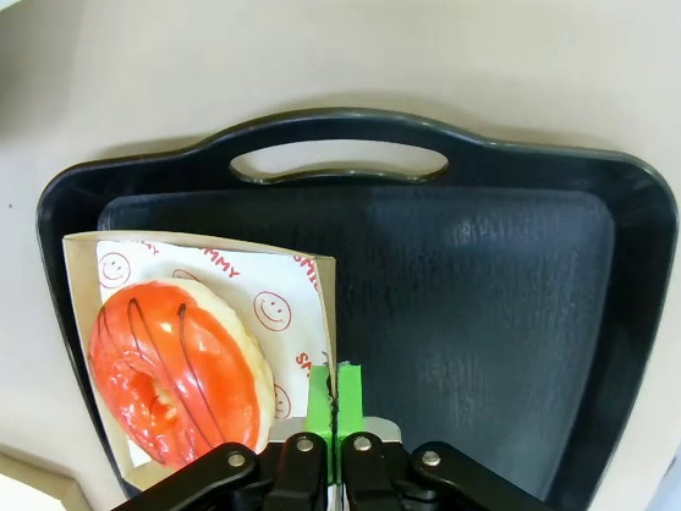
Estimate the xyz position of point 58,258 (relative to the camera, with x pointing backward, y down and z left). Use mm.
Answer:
(-184, 0, 136)

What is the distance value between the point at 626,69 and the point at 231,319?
7.70 inches

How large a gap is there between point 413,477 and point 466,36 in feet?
0.525

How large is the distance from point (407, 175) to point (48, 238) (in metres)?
0.168

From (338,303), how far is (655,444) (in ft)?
0.753

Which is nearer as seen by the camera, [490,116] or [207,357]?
[207,357]

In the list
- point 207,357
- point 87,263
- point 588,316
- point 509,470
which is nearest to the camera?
point 207,357

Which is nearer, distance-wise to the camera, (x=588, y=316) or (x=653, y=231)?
(x=653, y=231)

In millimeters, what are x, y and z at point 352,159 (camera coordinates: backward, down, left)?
(-176, -39, -5)

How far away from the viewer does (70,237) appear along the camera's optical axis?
16.3 centimetres

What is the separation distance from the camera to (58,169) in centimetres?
19.6

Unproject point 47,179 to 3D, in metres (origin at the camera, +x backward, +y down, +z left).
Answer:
(-0.199, -0.043, 0.157)

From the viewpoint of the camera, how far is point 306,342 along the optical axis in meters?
0.155

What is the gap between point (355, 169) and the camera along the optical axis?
0.583 feet

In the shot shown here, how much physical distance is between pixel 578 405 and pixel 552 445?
0.030 metres

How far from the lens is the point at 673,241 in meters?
0.147

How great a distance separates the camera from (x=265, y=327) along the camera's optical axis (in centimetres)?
15.7

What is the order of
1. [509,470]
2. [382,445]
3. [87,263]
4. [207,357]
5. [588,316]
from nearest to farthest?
1. [382,445]
2. [207,357]
3. [87,263]
4. [588,316]
5. [509,470]

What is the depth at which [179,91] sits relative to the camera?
17.9 cm

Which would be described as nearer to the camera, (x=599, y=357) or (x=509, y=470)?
(x=599, y=357)

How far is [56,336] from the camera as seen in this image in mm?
232

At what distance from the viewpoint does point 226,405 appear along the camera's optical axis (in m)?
0.147

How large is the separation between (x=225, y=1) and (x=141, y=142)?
75mm
